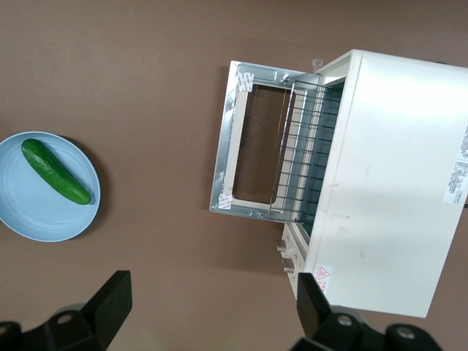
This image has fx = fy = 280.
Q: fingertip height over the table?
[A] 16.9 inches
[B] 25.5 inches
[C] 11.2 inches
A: [A]
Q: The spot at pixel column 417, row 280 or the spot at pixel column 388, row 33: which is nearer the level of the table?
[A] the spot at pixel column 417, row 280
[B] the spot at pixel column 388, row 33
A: [B]
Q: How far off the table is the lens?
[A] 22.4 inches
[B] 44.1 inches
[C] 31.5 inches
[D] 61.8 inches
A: [A]
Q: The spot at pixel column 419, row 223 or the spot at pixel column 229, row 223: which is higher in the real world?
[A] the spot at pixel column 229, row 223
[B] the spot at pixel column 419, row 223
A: [B]
